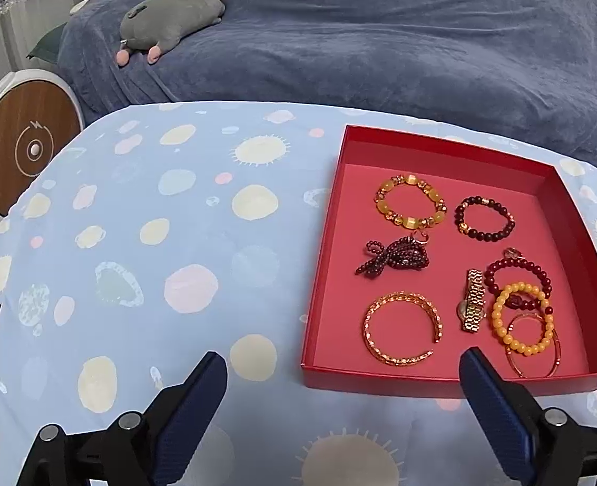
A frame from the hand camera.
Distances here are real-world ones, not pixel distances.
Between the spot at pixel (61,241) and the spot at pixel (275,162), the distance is 0.268 m.
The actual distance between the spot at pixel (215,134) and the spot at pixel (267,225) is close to 0.191 m.
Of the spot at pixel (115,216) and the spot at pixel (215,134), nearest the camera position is the spot at pixel (115,216).
